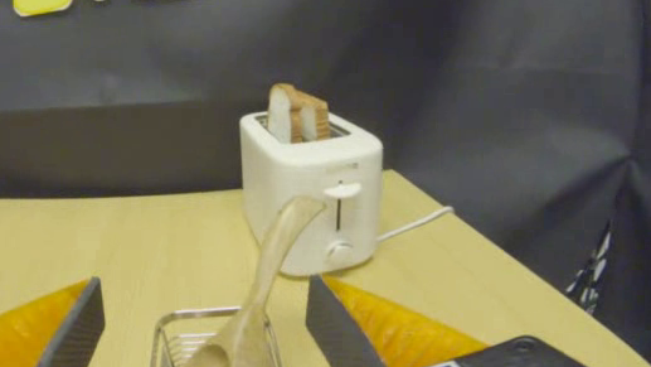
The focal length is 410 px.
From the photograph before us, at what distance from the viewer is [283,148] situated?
1.368ft

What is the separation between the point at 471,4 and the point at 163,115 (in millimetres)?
523

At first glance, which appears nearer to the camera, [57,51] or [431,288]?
[431,288]

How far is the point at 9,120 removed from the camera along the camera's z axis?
0.528m

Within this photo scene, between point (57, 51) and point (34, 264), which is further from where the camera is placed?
point (57, 51)

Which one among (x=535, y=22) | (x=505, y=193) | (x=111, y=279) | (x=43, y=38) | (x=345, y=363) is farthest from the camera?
(x=505, y=193)

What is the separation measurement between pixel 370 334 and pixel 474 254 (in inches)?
16.35

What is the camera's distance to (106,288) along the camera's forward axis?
0.395 metres

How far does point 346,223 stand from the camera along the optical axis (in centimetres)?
43.0

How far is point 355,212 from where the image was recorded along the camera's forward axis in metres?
0.430

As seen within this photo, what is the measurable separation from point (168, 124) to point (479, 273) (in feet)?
1.613

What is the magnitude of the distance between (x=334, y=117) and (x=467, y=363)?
0.446m

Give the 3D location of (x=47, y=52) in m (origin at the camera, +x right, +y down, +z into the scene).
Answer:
(-0.417, -0.228, 0.501)

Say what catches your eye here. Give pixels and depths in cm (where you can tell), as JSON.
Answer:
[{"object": "counter", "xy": [101, 250], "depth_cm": 46.9}, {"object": "toaster", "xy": [312, 187]}, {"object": "wooden spoon", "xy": [241, 324], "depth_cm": 22.7}]

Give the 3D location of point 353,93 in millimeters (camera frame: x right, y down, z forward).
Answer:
(47, -152, 622)

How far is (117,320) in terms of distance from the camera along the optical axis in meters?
0.348

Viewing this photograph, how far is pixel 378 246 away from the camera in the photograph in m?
0.512

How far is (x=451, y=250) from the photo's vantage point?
50.0cm
